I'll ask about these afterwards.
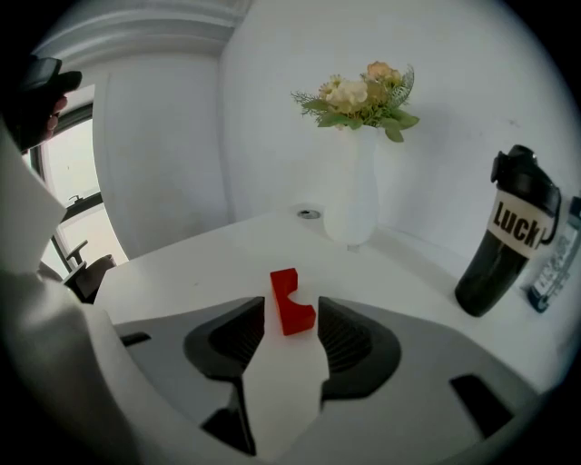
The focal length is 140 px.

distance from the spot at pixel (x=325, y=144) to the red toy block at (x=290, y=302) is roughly 0.43 m
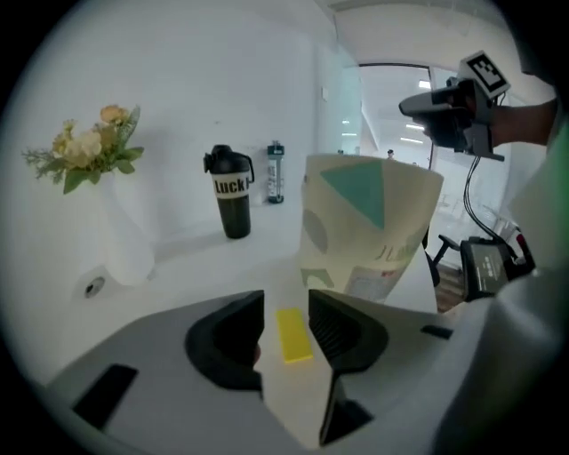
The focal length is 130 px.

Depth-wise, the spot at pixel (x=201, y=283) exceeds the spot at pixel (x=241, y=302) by 0.11 m.
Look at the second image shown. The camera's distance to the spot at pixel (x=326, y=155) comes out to 0.11 m.
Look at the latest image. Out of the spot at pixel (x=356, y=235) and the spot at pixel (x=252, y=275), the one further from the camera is the spot at pixel (x=252, y=275).
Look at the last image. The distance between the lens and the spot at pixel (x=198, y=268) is 0.23 m.
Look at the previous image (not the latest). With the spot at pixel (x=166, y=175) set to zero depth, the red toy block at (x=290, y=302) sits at -0.70 m.
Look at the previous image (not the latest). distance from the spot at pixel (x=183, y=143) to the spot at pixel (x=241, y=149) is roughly 0.62 m
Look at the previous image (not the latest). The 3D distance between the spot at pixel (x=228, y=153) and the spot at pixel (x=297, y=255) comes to 1.05 m.
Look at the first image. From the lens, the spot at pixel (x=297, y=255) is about 0.23 m away.
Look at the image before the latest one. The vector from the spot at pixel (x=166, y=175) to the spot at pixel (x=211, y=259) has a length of 1.13 m.
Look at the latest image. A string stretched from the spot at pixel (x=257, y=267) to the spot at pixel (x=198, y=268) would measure 0.12 m.
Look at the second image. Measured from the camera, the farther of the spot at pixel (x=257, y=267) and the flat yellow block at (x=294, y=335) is the spot at pixel (x=257, y=267).
